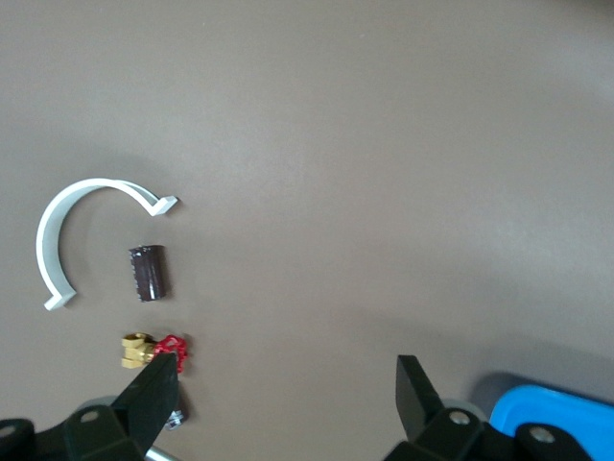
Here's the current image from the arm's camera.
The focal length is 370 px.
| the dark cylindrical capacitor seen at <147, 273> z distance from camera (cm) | 41.6 |
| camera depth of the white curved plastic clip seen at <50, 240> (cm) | 43.5 |
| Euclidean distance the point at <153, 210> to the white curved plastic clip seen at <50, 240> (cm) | 14.1 |
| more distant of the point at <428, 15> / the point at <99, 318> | point at <99, 318> |
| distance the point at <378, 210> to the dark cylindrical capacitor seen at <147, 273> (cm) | 26.7 |
